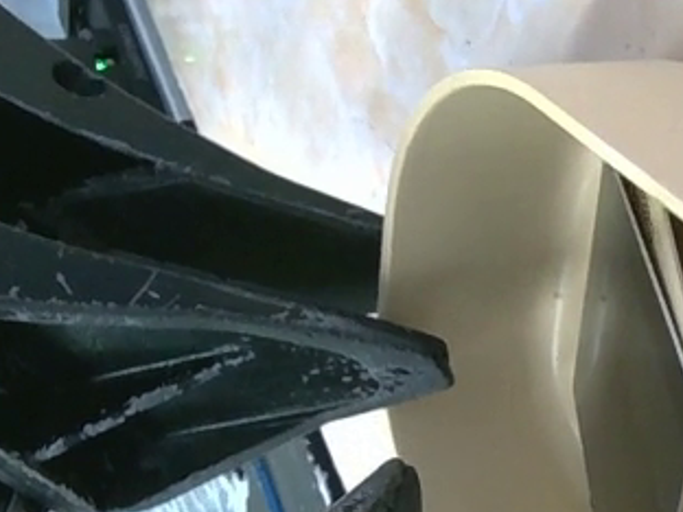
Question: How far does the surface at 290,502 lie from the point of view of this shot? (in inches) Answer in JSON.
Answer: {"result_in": 16.3}

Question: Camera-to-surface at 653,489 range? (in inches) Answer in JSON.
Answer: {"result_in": 4.4}

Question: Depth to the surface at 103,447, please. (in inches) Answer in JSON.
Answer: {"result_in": 7.7}

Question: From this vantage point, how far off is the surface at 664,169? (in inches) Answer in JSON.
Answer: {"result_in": 4.2}

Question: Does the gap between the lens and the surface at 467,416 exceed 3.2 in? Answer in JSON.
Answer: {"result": true}

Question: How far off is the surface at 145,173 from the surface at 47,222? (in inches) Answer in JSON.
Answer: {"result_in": 1.1}

